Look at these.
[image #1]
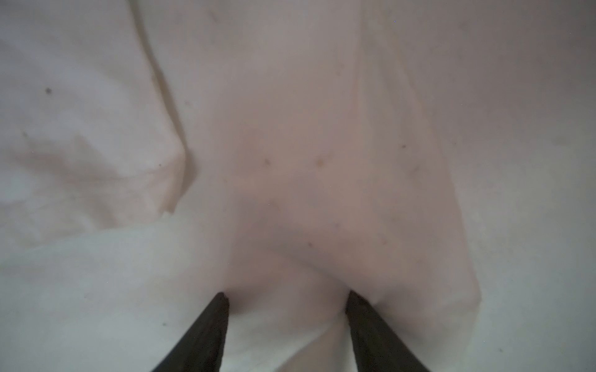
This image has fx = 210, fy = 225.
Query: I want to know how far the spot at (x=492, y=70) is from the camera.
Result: ~7.9cm
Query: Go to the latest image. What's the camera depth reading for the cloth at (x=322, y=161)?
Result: ~9.0cm
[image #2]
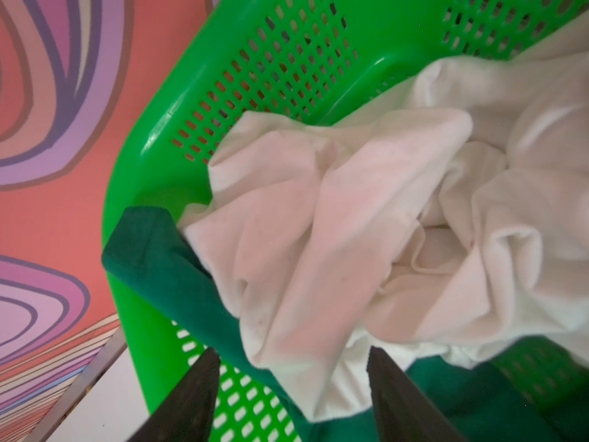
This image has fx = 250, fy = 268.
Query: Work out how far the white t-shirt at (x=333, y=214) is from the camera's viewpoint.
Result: ~11.2cm
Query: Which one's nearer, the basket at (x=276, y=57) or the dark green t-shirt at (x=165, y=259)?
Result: The dark green t-shirt
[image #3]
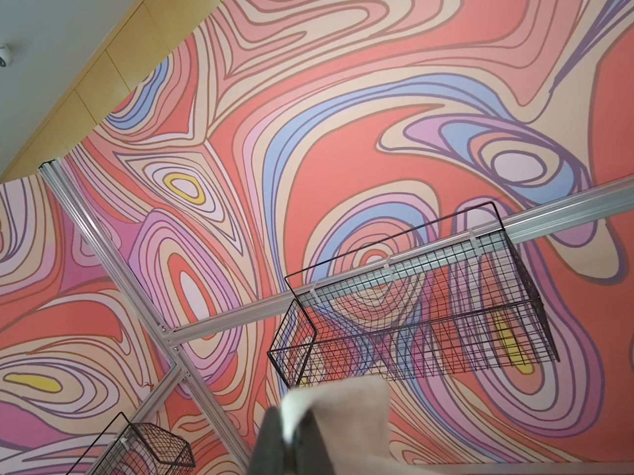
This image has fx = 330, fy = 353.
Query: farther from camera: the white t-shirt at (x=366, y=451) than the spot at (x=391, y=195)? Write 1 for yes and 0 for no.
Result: 0
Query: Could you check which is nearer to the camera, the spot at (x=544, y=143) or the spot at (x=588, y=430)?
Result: The spot at (x=544, y=143)
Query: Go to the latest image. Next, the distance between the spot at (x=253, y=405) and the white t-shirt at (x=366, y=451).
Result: ~86.0cm
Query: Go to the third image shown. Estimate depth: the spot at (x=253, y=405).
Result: ~88.0cm
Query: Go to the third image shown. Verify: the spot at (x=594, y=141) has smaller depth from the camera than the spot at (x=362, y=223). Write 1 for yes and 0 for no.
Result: 1
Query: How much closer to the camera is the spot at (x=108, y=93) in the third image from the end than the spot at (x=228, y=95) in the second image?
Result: 6.4cm
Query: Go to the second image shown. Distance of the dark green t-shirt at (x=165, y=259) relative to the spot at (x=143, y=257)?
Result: ~1.1cm
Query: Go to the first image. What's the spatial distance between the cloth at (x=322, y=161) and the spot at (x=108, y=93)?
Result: ~9.5cm
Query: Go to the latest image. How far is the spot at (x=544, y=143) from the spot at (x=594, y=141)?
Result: ~5.3cm
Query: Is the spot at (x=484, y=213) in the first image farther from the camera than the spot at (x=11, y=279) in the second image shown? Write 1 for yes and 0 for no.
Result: 0
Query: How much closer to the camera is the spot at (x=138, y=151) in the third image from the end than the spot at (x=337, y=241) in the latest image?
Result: 54.1cm
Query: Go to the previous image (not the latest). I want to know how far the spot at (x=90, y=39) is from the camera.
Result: ~12.0cm
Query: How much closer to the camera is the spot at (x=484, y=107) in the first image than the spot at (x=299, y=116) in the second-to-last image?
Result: 10.6cm
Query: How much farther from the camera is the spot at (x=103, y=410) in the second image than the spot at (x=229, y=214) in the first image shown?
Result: 17.1cm
